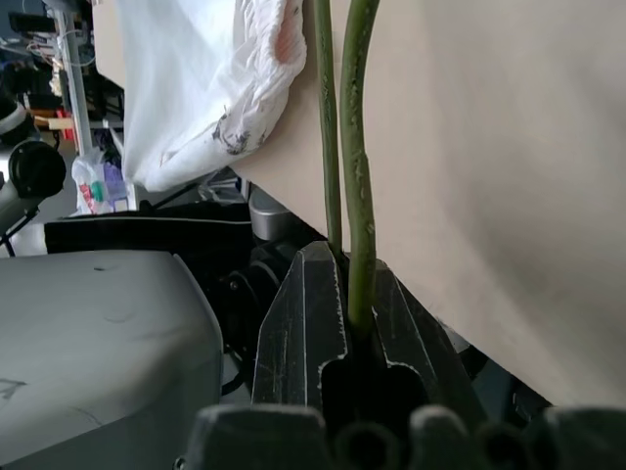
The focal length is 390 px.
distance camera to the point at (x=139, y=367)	237mm
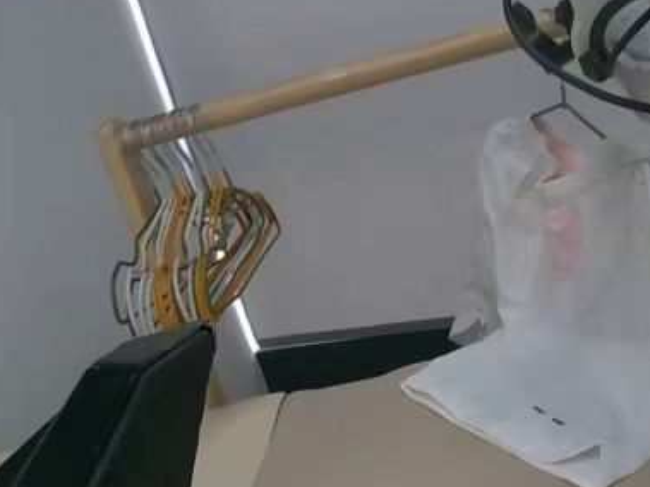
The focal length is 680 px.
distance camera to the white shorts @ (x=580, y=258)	637mm
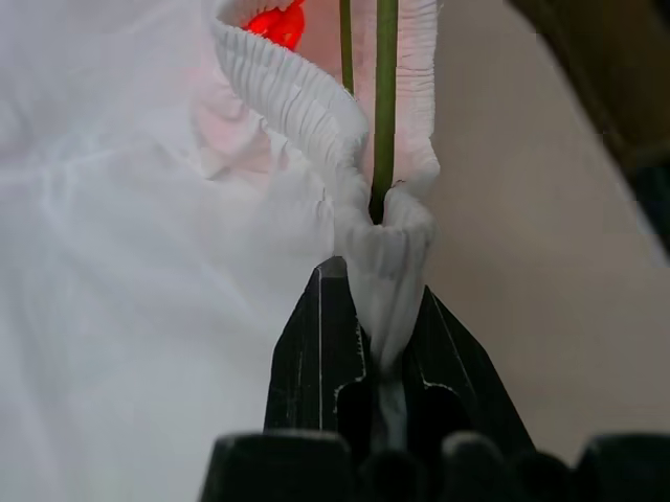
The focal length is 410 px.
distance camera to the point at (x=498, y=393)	61mm
